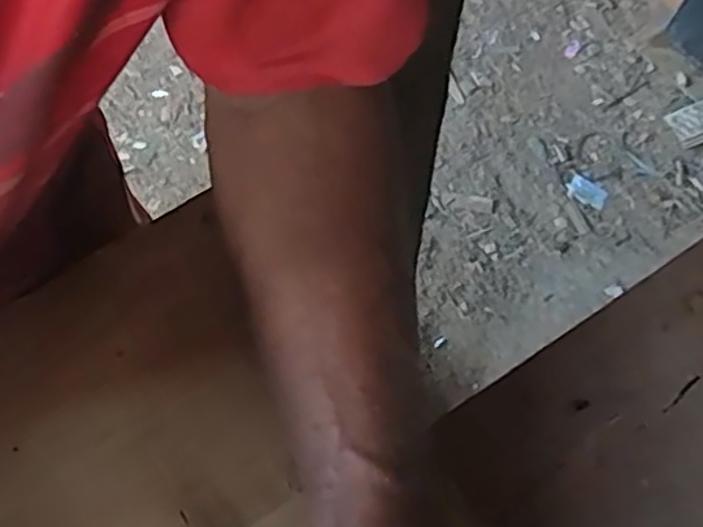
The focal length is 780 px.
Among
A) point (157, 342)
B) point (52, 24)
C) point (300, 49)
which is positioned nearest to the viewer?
point (52, 24)

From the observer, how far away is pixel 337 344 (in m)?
0.298

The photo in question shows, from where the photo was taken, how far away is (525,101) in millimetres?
1587

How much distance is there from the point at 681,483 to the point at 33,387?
1.001 feet

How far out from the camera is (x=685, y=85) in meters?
1.630

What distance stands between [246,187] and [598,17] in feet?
5.128

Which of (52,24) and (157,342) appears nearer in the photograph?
(52,24)

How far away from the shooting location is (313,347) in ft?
0.985

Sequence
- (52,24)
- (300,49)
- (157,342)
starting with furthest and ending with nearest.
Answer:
(157,342) → (300,49) → (52,24)

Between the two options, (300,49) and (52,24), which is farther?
(300,49)

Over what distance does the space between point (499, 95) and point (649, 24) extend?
0.368m

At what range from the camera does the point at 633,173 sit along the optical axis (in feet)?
5.026

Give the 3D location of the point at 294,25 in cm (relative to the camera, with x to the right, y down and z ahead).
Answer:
(-2.2, -8.8, 29.0)

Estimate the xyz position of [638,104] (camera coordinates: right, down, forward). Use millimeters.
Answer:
(561, -312, 1589)

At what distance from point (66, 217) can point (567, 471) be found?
0.283 m

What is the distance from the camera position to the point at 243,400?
349mm

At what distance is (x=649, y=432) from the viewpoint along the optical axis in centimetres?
38.7

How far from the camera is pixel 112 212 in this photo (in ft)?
1.417

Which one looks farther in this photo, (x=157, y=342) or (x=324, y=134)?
(x=157, y=342)

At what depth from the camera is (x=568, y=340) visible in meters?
0.405

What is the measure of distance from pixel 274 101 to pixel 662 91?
1461 mm

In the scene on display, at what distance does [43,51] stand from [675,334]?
0.326 m

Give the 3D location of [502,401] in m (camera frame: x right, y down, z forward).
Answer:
(0.072, 0.068, 0.386)
